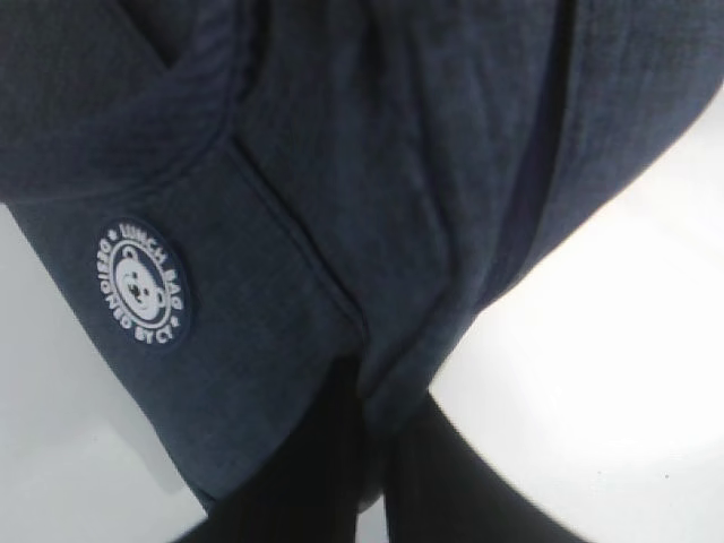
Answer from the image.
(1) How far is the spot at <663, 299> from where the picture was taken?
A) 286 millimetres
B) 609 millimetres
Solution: A
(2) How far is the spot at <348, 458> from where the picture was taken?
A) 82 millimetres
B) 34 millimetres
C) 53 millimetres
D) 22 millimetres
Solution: A
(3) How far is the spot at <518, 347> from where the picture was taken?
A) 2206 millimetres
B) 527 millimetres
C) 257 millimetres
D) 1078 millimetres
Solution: C
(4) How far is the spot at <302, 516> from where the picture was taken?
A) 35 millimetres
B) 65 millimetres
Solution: B
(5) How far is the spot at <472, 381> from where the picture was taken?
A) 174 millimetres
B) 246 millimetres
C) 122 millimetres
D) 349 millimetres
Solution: B
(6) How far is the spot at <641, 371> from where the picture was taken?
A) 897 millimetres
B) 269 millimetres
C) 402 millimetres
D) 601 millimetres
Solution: B
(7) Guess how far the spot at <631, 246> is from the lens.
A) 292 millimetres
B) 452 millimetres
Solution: A
